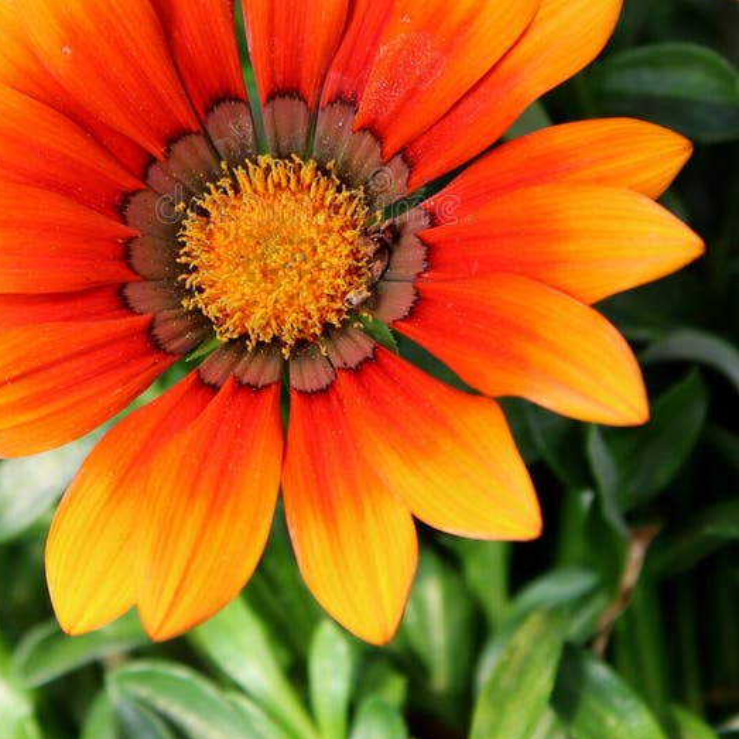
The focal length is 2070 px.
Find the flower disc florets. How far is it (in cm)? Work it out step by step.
Location: (276, 252)
Edge pixels: (187, 307), (363, 198)
Apparent size = sqrt((363 - 187)^2 + (307 - 198)^2) = 207 px
Physical size: about 2.2 cm
Distance from the camera = focal length * physical size / apparent size = 2070 * 2.2 / 207 = 22.0 cm
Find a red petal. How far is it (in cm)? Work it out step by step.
Location: (345, 522)
Edge pixels: (303, 394), (385, 640)
Apparent size = sqrt((385 - 303)^2 + (640 - 394)^2) = 259 px
Physical size: about 2.4 cm
Distance from the camera = focal length * physical size / apparent size = 2070 * 2.4 / 259 = 19.2 cm
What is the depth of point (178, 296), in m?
0.223
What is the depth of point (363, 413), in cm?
19.9
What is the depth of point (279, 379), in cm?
21.2
